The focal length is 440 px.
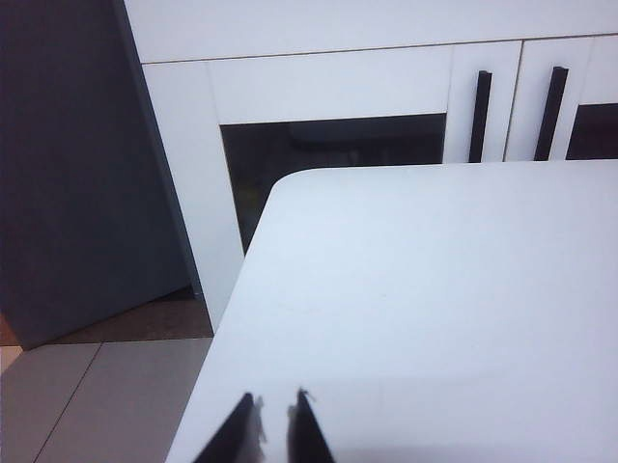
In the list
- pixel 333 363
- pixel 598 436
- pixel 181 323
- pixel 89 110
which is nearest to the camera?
pixel 598 436

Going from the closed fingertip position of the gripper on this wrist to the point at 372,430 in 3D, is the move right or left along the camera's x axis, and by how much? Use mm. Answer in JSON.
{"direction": "right", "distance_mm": 36}

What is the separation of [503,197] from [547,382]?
21.3 cm

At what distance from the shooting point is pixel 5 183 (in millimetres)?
1005

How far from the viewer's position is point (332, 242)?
36.2 cm

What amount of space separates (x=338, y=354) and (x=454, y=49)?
1.152ft

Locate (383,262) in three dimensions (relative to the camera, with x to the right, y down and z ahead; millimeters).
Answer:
(51, 23, 333)

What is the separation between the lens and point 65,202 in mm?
1038

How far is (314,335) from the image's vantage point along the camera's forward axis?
27.3cm

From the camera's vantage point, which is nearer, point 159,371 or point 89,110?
point 89,110

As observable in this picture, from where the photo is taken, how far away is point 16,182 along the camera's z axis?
1003 millimetres

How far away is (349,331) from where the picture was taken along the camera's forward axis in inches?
10.81

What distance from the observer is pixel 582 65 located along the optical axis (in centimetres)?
45.8

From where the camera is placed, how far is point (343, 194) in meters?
0.43

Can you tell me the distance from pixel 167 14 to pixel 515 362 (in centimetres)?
44.4

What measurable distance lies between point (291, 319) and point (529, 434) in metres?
0.15

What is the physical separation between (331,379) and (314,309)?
0.06 meters

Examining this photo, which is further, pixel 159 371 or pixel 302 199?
pixel 159 371

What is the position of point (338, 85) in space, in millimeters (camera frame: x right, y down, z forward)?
(23, -161, 479)

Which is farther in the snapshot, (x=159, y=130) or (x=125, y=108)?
(x=125, y=108)

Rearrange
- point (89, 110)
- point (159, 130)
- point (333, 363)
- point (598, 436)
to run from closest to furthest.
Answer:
point (598, 436) → point (333, 363) → point (159, 130) → point (89, 110)

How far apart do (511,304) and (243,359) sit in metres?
0.17

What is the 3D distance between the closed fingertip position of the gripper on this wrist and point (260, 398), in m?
0.15

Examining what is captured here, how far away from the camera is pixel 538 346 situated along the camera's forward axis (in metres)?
0.25

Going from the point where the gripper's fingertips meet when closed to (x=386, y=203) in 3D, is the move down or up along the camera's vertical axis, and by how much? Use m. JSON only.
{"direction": "up", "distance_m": 0.066}

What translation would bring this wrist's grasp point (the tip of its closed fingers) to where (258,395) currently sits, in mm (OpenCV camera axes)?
(-23, 51, 143)

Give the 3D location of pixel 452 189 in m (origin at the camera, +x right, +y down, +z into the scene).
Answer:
(0.132, -0.042, 0.428)
